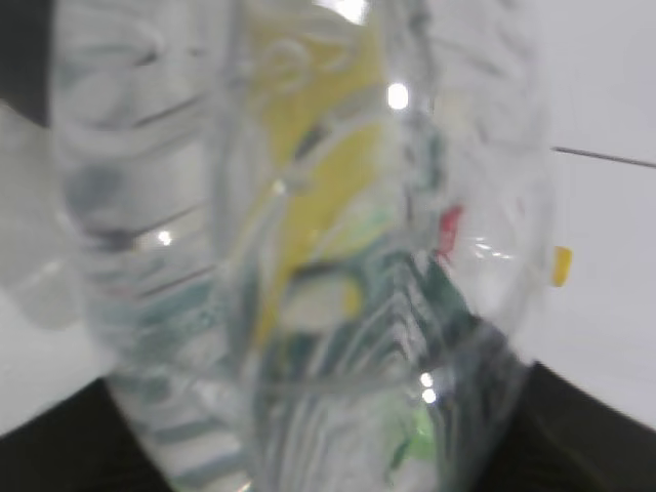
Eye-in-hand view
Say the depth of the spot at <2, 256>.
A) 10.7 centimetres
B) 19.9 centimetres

B

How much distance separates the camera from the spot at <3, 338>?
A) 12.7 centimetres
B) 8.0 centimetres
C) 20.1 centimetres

C

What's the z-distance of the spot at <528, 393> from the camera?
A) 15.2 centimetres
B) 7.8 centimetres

B

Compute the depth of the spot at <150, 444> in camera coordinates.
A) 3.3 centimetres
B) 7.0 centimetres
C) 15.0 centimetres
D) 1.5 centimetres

B

